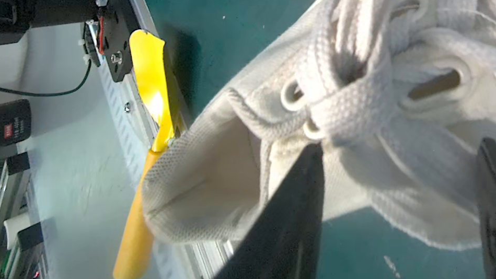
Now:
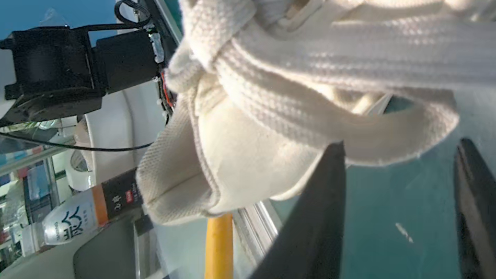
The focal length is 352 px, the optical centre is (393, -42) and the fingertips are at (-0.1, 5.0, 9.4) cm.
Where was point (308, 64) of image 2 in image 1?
[436, 170]
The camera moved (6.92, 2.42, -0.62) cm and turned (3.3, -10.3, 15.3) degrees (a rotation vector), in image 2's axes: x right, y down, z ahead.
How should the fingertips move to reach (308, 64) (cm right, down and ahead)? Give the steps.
In image 1: (436, 170)
Lens distortion: small
Corrected for the turn = (436, 170) rotated by (-3.3, 10.3, -15.3) degrees = (568, 182)
Parallax in x = 568 - 308 = 260 px
Pixels from centre = 568 - 393 = 175 px
Depth = (focal length * move right - pixels from centre * move ahead) / parallax = (352 * 6.92 - 175 * (-0.62)) / 260 = (2435.84 - (-108.5)) / 260 = 2544.34 / 260 = 9.8 cm
Right of the camera ~ -2.4 cm
Down from the camera ~ 2.8 cm
From the fingertips = (right, down, depth) - fingertips = (-2.4, 2.8, 9.8) - (-0.1, 5.0, 9.4) = (-2.3, -2.2, 0.4) cm
Between the fingers? no
